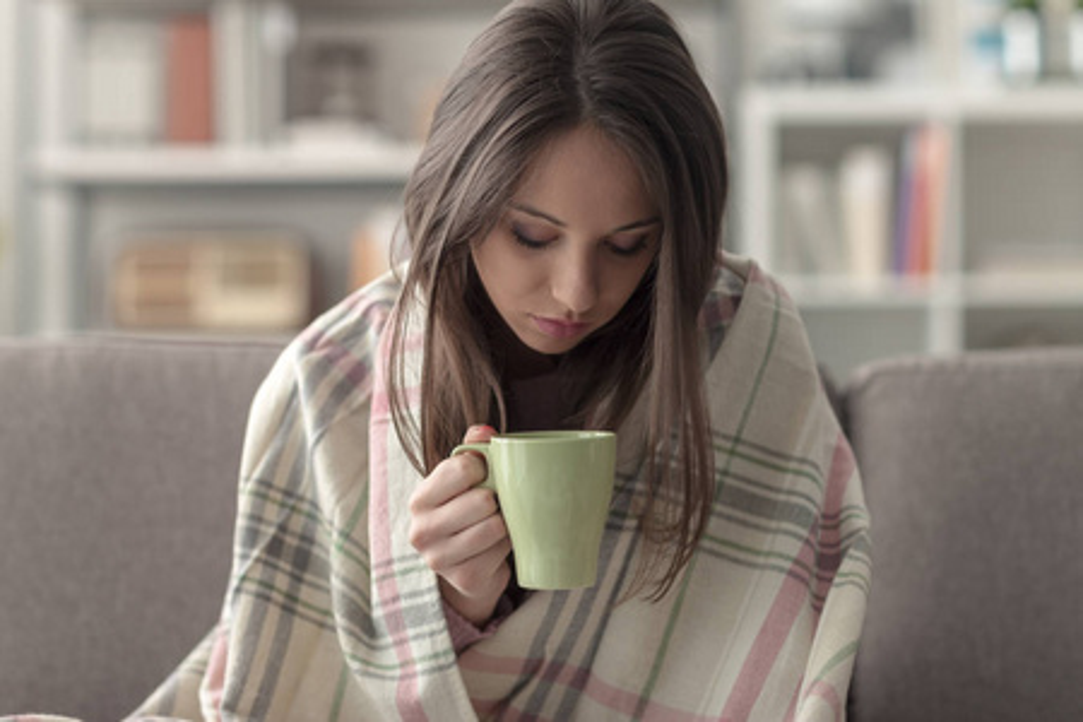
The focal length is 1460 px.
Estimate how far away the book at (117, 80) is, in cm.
334.2
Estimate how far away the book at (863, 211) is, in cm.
316.0
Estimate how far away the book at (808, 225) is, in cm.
320.1
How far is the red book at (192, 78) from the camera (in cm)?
330.7
